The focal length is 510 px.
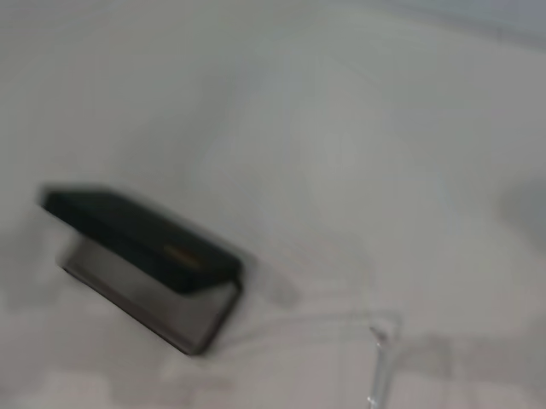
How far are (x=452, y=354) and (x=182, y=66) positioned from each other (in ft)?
1.13

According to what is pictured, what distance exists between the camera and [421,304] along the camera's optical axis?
0.35 meters

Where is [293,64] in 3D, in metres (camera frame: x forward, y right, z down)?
(0.455, 0.013, -0.125)

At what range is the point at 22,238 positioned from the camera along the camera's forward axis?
1.559 ft

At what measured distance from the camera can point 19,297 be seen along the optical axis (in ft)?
1.48

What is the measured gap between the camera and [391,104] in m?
0.41

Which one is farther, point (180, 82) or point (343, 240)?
point (180, 82)

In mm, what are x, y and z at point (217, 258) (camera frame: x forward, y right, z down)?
(380, -45, 39)

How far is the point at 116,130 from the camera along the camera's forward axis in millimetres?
489

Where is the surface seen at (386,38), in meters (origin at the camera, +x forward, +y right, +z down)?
(0.437, 0.090, -0.141)

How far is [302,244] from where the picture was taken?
39.3 cm

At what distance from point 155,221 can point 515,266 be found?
0.862ft

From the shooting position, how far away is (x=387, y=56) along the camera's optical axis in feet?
1.41

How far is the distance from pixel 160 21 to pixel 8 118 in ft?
0.63

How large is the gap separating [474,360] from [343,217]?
0.13 m

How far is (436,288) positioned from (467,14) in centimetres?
22.6

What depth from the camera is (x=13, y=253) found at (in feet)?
1.55

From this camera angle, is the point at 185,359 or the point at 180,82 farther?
the point at 180,82

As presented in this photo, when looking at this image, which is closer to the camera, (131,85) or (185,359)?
(185,359)

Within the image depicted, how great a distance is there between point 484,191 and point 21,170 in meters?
0.42

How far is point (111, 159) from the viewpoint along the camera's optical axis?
18.76 inches
